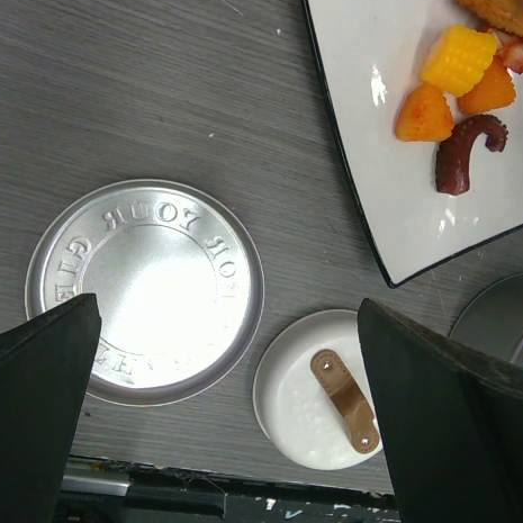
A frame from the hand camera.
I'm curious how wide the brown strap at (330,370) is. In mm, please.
18
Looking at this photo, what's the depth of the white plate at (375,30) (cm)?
25.9
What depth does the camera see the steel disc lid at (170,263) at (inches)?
10.6
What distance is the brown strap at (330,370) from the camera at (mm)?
275
